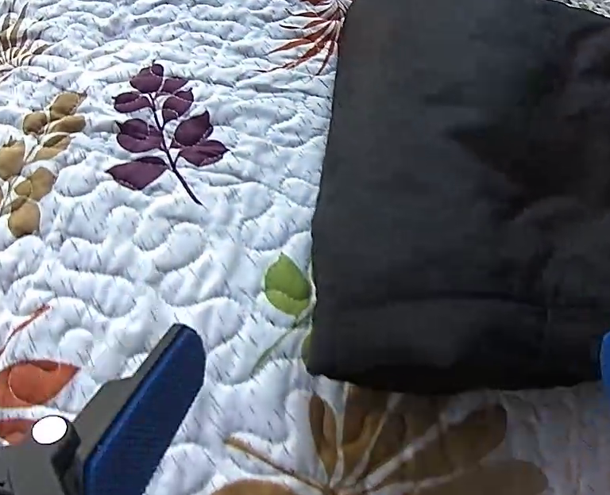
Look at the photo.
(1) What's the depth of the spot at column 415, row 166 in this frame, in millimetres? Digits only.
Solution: 175
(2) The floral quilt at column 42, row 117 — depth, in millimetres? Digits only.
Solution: 244
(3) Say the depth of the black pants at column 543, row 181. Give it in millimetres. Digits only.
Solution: 182
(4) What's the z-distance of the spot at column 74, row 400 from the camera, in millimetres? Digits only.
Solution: 180
